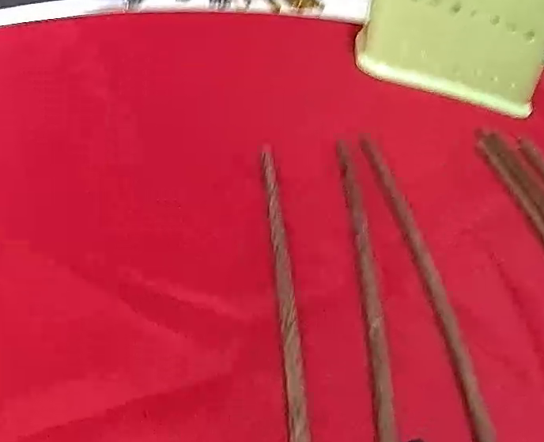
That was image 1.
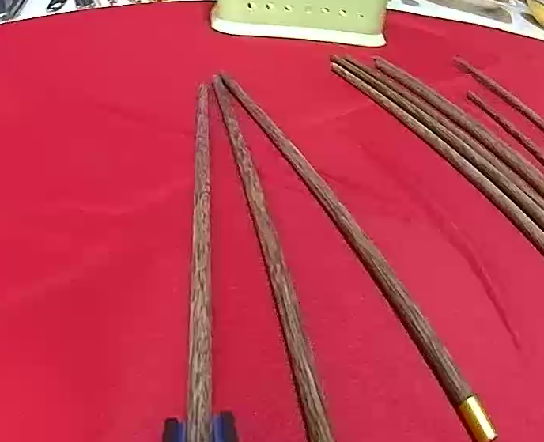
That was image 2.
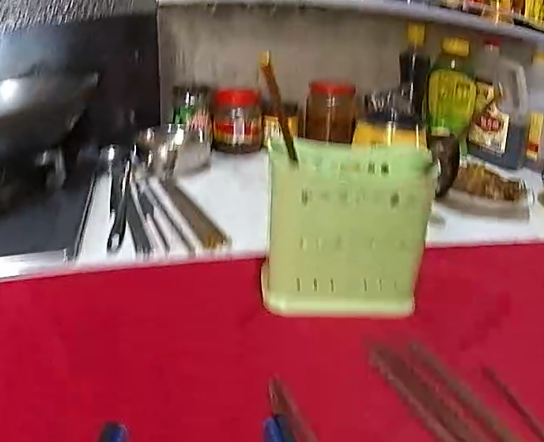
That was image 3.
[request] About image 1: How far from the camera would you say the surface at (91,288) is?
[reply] around 18.9cm
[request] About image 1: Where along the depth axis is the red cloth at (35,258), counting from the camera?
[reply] around 19.6cm
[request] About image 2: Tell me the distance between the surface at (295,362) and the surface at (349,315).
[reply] around 2.9cm
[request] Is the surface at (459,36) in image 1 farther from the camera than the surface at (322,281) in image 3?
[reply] no
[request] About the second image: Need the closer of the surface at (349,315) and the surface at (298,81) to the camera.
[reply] the surface at (349,315)
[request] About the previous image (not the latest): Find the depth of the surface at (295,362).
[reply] around 14.4cm
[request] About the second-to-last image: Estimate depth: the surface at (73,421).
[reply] around 12.1cm
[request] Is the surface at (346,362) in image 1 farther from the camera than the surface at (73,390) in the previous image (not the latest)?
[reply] yes
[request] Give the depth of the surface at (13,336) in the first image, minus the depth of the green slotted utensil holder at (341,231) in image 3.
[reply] -22.3cm
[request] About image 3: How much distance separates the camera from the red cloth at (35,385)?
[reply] around 30.9cm
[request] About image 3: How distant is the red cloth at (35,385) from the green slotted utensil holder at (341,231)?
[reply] around 26.5cm
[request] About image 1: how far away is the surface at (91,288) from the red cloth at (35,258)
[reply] around 3.3cm
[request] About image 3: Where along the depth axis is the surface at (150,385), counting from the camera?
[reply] around 32.3cm
